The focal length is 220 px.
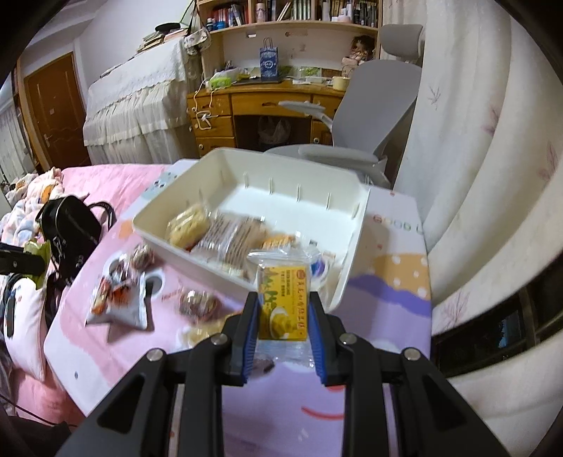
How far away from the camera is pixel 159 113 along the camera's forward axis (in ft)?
3.62

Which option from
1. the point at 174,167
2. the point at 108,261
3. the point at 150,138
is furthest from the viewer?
the point at 150,138

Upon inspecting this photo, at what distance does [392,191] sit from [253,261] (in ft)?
1.42

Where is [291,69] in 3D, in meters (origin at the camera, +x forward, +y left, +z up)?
(1.236, -0.068, 1.296)

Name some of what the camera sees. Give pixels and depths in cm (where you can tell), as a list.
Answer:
- white bin (351, 252)
- yellow snack packet (283, 305): 11.0 cm
- wooden desk (253, 105): 107.5 cm
- grey office chair (365, 134): 65.6 cm
- curtain (474, 175)

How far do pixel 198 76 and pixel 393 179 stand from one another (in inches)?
58.94

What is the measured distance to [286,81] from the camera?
1.15 m

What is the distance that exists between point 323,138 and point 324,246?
997 millimetres

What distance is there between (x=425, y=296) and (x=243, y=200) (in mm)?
375

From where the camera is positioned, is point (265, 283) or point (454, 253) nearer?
point (265, 283)

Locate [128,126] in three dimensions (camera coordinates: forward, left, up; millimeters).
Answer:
(1203, 1234, 926)

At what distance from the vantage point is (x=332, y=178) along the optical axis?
350 mm

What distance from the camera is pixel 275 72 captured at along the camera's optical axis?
1.16 metres

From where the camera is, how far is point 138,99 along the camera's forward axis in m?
1.07

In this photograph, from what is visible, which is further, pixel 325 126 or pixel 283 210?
pixel 325 126

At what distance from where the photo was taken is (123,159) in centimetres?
143.9

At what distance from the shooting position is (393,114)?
1.686 feet

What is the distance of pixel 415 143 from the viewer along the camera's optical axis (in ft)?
1.41
